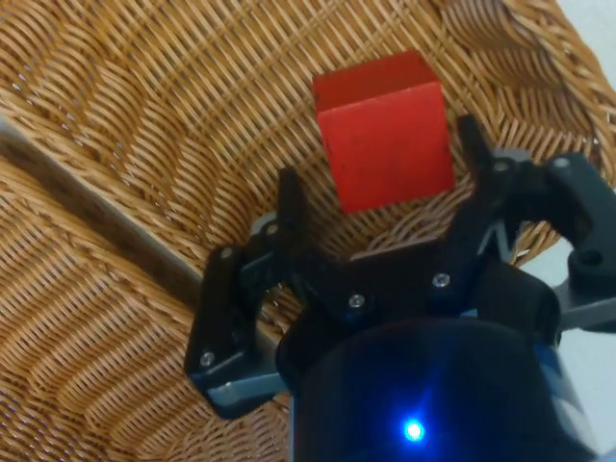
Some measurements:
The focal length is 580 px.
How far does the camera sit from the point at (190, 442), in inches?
17.0 inches
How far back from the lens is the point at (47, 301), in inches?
14.3 inches
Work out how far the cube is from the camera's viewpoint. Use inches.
9.3 inches
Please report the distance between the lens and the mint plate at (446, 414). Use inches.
I can't find the mint plate in this picture.
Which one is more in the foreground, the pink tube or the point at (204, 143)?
I don't see the pink tube anywhere in the frame.
